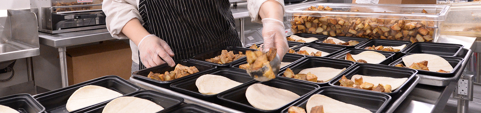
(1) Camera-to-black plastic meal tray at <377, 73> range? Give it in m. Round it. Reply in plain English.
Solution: Roughly 1.2 m.
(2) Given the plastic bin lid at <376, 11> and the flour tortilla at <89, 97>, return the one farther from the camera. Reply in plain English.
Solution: The plastic bin lid is farther.
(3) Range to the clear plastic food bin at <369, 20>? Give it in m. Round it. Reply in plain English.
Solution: Somewhere near 1.6 m.
